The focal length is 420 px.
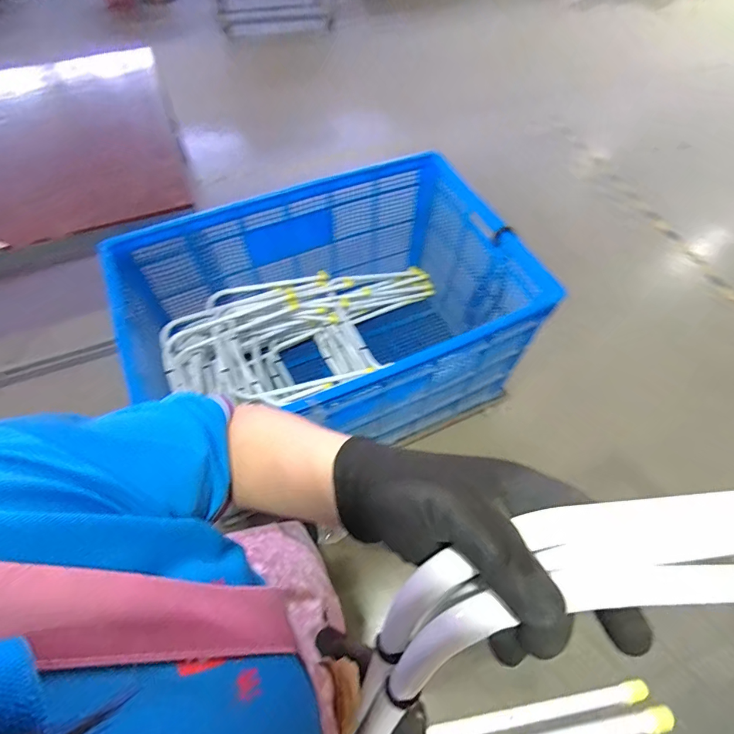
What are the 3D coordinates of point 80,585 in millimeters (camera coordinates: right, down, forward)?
(-118, 90, 172)

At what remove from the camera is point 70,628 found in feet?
0.532

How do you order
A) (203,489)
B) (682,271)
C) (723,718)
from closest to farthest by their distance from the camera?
(203,489), (723,718), (682,271)

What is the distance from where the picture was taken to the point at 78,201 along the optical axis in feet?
4.203

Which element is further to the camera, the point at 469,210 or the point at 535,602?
the point at 469,210

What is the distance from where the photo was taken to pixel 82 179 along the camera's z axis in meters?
1.201

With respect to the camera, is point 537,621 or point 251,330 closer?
point 537,621

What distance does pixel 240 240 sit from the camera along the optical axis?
1.269m

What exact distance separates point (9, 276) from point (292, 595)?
6.594 feet

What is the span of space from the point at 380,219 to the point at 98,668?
1.461 m

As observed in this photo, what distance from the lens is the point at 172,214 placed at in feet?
3.956

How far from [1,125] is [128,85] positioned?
47.3 centimetres

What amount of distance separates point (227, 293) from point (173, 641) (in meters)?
1.340

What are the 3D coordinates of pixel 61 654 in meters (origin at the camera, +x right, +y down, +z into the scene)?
(-0.115, 0.108, 0.157)

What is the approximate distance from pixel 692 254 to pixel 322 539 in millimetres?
2122

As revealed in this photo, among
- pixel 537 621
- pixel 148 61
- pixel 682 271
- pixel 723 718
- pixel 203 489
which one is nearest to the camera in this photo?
pixel 537 621

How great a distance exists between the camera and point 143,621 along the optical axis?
182 millimetres

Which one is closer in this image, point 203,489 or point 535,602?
point 535,602

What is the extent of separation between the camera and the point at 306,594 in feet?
1.623

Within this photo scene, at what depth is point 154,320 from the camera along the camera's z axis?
129.7cm

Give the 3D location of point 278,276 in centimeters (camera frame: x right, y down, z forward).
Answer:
(-31.6, -32.2, 148.6)

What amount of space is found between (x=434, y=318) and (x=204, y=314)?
0.852 meters

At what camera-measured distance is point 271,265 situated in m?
1.431
